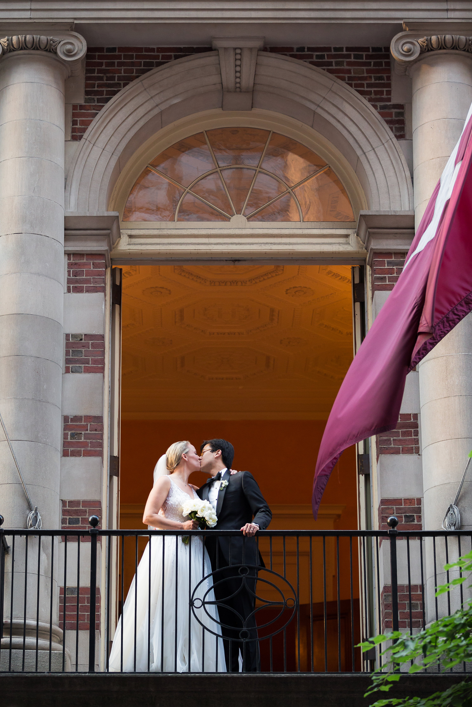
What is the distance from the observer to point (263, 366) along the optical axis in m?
29.2

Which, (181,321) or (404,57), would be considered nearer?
(404,57)

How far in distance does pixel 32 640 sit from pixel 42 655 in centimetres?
19

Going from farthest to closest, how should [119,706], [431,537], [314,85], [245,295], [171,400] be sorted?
1. [171,400]
2. [245,295]
3. [314,85]
4. [431,537]
5. [119,706]

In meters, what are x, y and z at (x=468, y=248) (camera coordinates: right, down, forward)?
(1.43, -0.65, 12.09)

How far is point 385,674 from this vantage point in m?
11.8

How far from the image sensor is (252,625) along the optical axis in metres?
14.5

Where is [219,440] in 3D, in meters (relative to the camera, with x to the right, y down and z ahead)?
(-0.13, 0.68, 15.28)

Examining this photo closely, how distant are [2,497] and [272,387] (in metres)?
14.3

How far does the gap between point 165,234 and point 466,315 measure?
6.90 meters

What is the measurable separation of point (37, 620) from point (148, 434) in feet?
57.3

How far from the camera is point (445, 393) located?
656 inches

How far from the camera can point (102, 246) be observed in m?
18.1

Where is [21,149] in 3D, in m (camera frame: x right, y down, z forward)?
(-1.95, -1.86, 17.82)

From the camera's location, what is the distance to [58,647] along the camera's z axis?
50.5 feet

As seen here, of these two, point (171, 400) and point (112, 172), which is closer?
point (112, 172)

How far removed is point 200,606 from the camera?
13.9 m

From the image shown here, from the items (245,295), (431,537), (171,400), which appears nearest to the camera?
(431,537)

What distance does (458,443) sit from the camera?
16.4m

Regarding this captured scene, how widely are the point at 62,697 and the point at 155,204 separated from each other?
7.06 metres

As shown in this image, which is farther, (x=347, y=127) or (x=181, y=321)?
(x=181, y=321)

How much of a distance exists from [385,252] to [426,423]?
2092 millimetres

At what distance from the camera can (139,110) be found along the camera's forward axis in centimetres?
1887
